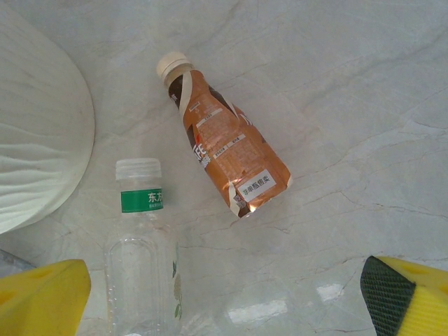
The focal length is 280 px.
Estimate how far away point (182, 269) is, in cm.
27.9
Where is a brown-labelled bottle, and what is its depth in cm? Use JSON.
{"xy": [227, 150], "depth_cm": 21.9}
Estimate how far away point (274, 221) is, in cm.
27.1
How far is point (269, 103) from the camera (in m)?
0.27
